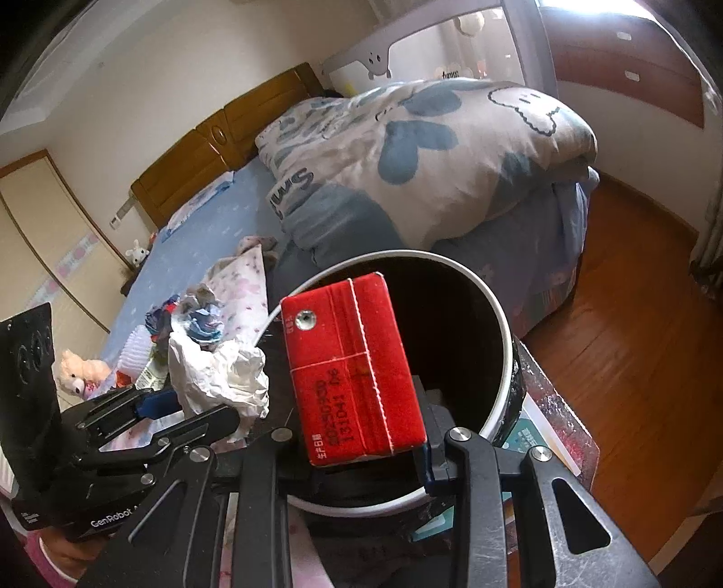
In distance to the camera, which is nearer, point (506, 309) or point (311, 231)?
point (311, 231)

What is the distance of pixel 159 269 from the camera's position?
1097 millimetres

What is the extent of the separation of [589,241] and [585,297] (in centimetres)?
31.4

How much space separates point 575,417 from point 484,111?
0.533 meters

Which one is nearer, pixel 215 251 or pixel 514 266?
pixel 514 266

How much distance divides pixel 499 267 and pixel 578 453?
355mm

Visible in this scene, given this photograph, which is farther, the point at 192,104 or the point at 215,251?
the point at 192,104

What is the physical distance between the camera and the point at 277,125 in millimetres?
1599

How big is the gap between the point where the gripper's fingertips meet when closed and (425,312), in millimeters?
128

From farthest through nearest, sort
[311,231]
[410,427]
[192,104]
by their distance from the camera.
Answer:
1. [192,104]
2. [311,231]
3. [410,427]

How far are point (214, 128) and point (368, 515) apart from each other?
2.456 metres

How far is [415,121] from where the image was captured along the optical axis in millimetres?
352

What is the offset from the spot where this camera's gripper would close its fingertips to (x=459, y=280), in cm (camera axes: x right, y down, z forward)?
(6.6, -5.9, 6.4)

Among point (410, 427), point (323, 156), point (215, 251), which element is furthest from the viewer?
point (215, 251)

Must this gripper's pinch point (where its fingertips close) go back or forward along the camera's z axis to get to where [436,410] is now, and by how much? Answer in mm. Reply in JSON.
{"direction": "back", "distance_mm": 40}

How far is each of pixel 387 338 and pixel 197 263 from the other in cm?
94.3

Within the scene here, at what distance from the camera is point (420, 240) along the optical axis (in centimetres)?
32.1

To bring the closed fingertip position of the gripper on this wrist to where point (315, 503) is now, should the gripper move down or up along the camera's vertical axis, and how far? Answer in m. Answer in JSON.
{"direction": "down", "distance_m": 0.067}

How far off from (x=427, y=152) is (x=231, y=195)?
1338mm

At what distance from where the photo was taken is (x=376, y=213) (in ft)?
1.046

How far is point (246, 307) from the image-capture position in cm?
32.2

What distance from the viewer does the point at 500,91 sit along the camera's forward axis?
1.103 ft

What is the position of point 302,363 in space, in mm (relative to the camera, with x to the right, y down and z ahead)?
(-18, 15, 74)

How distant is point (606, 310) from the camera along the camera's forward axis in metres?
0.654

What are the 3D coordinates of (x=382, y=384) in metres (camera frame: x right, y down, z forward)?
(0.004, 0.019, 0.071)

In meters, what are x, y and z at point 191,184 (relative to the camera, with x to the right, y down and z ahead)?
(-1.440, -1.035, 1.776)

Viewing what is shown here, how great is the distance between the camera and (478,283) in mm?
175
